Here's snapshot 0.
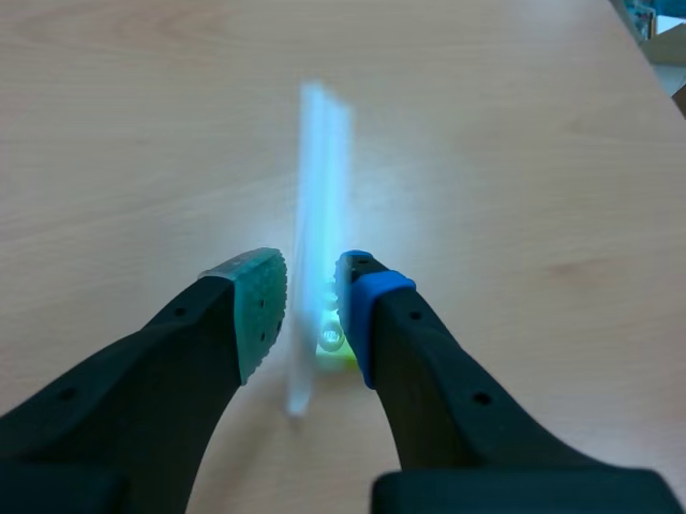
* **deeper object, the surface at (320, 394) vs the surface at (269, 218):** surface at (269, 218)
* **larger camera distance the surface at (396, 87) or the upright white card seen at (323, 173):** surface at (396, 87)
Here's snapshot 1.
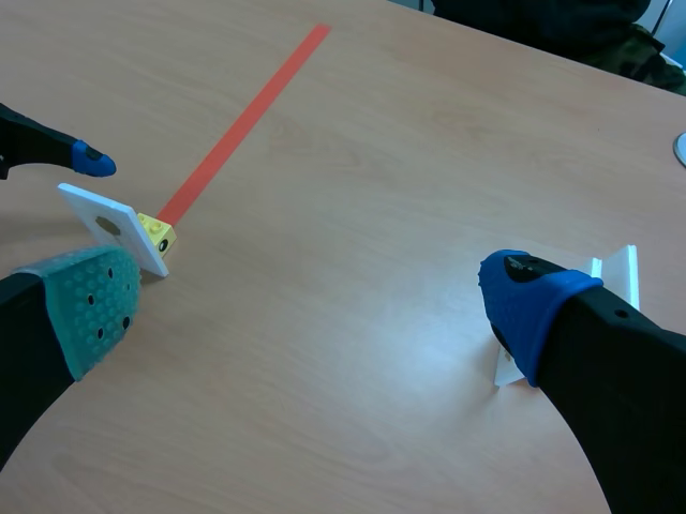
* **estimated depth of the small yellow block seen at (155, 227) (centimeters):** 35
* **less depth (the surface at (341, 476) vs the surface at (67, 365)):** surface at (67, 365)
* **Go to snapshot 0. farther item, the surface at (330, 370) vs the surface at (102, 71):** surface at (102, 71)
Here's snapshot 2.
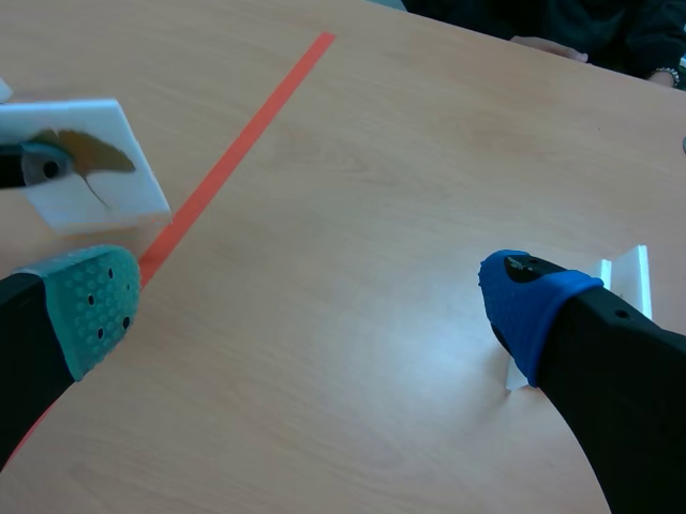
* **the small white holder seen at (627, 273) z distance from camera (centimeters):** 29
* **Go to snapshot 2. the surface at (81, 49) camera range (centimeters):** 50
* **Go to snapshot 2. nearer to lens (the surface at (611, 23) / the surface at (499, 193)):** surface at (499, 193)
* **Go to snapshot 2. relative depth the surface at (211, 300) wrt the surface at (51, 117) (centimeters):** 10
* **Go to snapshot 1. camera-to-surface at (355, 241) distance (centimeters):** 39
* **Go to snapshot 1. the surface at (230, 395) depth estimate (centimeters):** 31
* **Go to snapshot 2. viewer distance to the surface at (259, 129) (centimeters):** 45
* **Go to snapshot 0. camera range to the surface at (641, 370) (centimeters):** 20
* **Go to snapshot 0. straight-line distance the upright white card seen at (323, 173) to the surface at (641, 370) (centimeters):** 19
